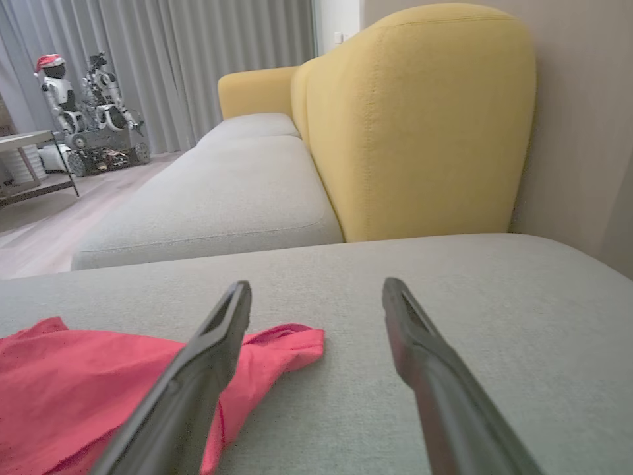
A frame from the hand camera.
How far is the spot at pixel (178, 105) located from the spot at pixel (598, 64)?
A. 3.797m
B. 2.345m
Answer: A.
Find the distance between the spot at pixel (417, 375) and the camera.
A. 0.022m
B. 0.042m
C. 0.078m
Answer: C.
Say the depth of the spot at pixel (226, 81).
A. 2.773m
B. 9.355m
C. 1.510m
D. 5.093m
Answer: A.
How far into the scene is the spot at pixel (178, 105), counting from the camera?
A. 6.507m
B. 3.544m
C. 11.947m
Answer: B.
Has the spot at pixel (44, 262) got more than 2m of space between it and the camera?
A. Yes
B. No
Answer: B.
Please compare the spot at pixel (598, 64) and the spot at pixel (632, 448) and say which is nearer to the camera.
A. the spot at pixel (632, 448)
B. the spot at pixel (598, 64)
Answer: A.
